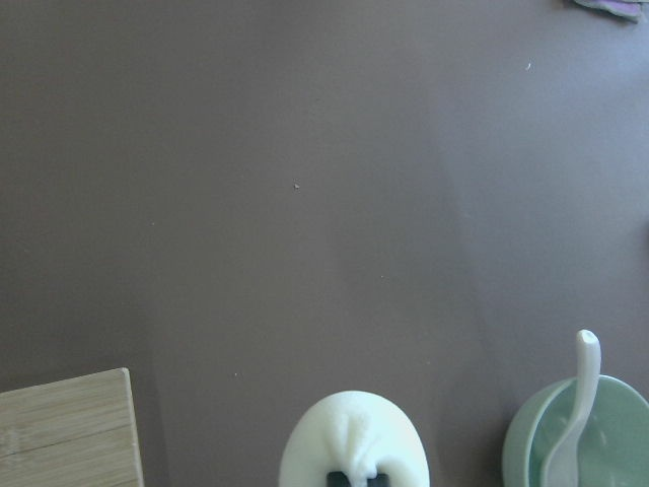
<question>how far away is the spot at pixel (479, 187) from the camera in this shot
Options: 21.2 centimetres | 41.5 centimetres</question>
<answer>41.5 centimetres</answer>
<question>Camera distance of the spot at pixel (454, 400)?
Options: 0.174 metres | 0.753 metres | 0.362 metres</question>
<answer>0.362 metres</answer>
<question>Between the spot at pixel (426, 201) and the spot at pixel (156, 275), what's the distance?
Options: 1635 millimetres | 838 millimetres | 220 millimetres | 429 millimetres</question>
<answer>220 millimetres</answer>
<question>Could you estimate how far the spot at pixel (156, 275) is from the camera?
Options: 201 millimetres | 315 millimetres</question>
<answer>315 millimetres</answer>
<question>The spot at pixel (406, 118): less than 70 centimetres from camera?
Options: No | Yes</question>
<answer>Yes</answer>
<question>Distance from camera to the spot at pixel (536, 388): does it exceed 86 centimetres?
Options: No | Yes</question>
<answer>No</answer>
